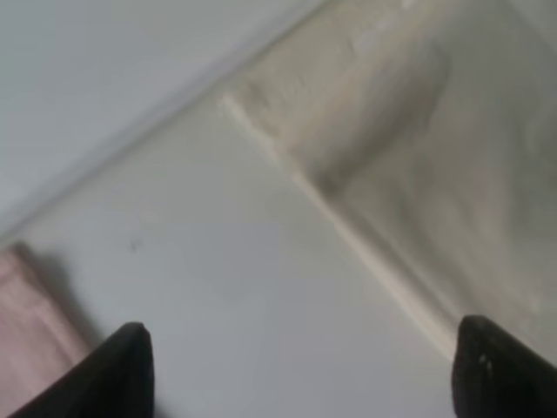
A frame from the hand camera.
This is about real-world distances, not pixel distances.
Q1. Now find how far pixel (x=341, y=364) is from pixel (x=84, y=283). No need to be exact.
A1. 0.09 metres.

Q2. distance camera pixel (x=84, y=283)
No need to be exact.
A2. 0.18 metres.

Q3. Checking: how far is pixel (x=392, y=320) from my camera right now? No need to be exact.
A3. 0.18 metres.

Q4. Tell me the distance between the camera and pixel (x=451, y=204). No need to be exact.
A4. 0.17 metres.

